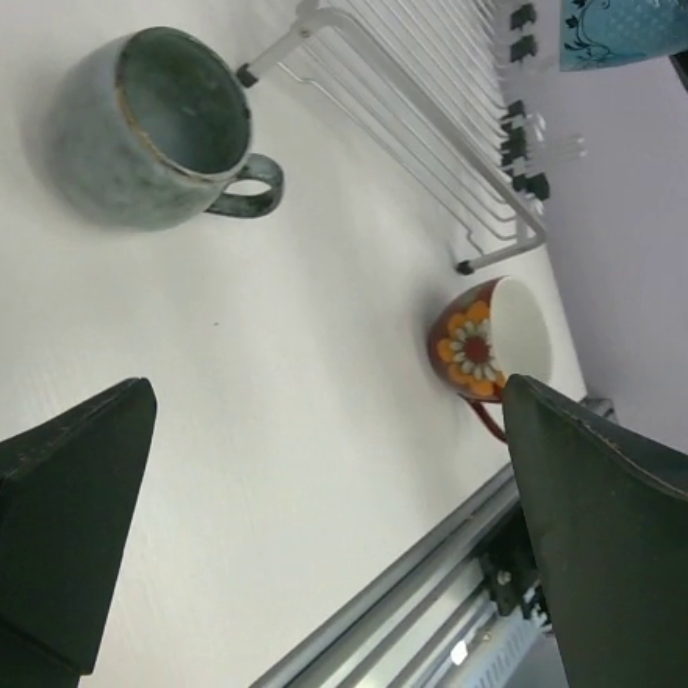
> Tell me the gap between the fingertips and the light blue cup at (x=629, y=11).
31.8 cm
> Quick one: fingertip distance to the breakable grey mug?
24.7 cm
